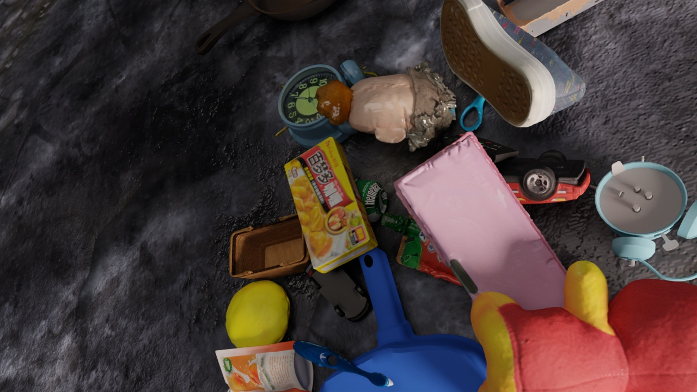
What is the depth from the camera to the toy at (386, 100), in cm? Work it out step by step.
Edge pixels: (331, 123), (455, 98)
Actual span across the view ≈ 15.5 cm
Span in pixels = √((455 - 331)² + (123 - 98)²) = 126 px
Focal length ≈ 500 px
Distance = focal length × actual span / span in pixels = 500 × 15.5 / 126 = 61.5 cm
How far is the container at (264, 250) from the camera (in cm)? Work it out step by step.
Edge pixels: (229, 250), (307, 251)
Actual span across the view ≈ 10.2 cm
Span in pixels = √((307 - 229)² + (251 - 250)²) = 78 px
Distance = focal length × actual span / span in pixels = 500 × 10.2 / 78 = 65.4 cm
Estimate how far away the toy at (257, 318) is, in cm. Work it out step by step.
Edge pixels: (257, 281), (257, 346)
Actual span across the view ≈ 8.4 cm
Span in pixels = 346 - 281 = 65 px
Distance = focal length × actual span / span in pixels = 500 × 8.4 / 65 = 64.6 cm
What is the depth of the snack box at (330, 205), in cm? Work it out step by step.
Edge pixels: (306, 151), (348, 261)
Actual span across the view ≈ 14.0 cm
Span in pixels = √((348 - 306)² + (261 - 151)²) = 118 px
Distance = focal length × actual span / span in pixels = 500 × 14.0 / 118 = 59.3 cm
